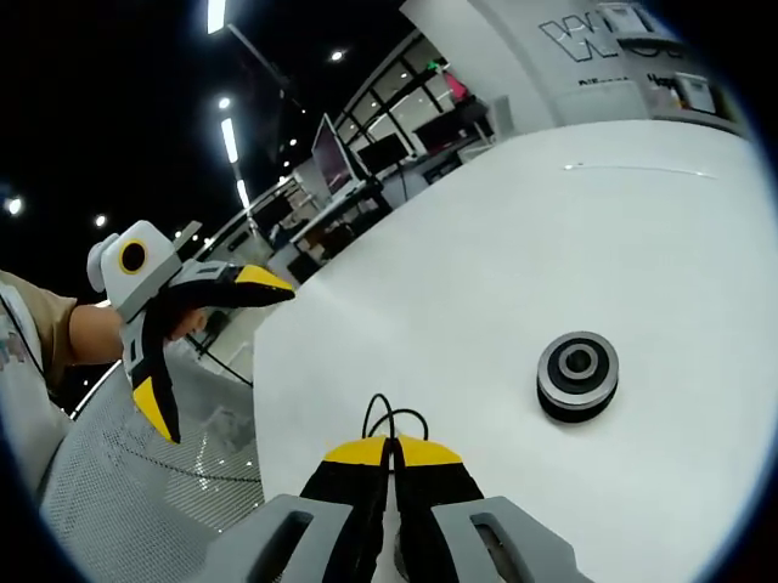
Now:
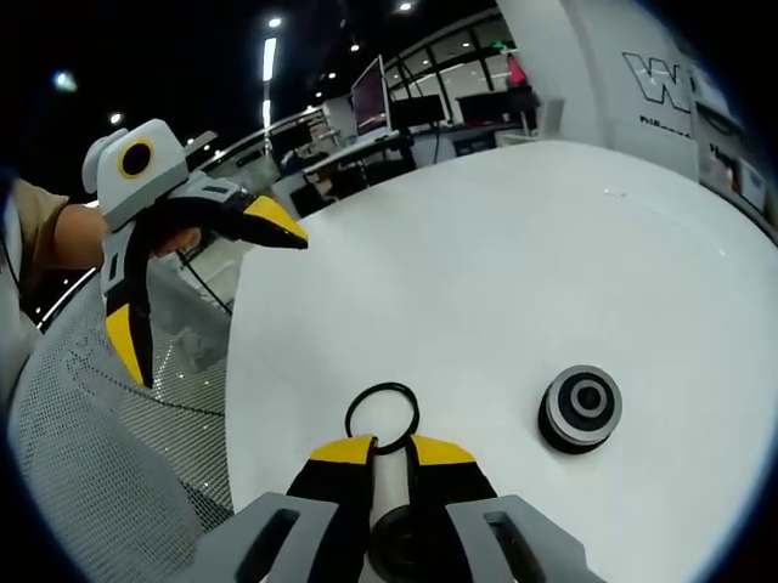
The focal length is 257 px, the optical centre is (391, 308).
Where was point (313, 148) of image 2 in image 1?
[295, 217]
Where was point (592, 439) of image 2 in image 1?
[593, 399]
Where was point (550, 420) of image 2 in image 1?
[545, 395]
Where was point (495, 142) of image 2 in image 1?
[460, 161]
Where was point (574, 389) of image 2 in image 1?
[561, 358]
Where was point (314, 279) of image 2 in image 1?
[320, 337]
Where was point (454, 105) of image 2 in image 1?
[412, 138]
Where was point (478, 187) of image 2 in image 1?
[448, 210]
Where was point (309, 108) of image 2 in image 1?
[281, 179]
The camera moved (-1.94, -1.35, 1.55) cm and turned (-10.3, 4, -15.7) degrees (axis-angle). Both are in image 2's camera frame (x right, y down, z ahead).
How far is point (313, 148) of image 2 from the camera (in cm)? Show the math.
In image 1: (295, 217)
Lens distortion: too large to triangulate
Depth ≈ 314.3 cm
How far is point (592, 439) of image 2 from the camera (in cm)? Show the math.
In image 1: (593, 399)
Lens distortion: too large to triangulate
Depth ≈ 7.4 cm
